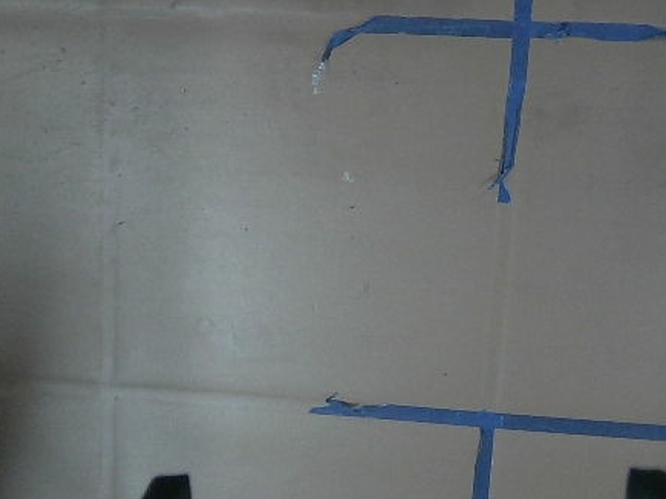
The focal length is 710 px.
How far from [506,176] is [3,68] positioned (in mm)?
317

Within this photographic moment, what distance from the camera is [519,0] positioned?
1.336ft

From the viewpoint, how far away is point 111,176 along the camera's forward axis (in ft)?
1.479

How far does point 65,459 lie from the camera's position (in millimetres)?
488

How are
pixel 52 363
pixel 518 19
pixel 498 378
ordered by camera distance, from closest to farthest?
pixel 518 19 → pixel 498 378 → pixel 52 363

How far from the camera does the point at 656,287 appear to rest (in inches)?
16.81

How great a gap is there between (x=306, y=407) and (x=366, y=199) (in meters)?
0.141

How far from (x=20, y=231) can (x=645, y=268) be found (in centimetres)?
39.2

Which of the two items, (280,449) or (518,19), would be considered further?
(280,449)

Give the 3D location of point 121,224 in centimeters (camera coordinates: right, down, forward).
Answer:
(-13.4, -1.6, 45.5)

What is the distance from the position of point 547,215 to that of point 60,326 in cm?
31.9

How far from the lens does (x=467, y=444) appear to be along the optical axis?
17.95 inches

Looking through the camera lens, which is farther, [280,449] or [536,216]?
[280,449]

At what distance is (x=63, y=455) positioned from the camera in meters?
0.487

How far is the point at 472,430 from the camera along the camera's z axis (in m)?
0.454

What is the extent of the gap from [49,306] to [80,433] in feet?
0.289

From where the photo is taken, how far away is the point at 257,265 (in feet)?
1.478

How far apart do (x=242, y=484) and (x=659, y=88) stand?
0.360 m

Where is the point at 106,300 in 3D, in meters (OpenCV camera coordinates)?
(-0.146, 0.033, 0.465)

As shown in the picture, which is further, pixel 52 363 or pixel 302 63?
pixel 52 363

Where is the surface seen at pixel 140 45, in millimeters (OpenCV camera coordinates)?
(-118, -125, 435)

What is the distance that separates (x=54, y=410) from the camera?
482 mm

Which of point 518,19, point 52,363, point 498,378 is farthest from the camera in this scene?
point 52,363
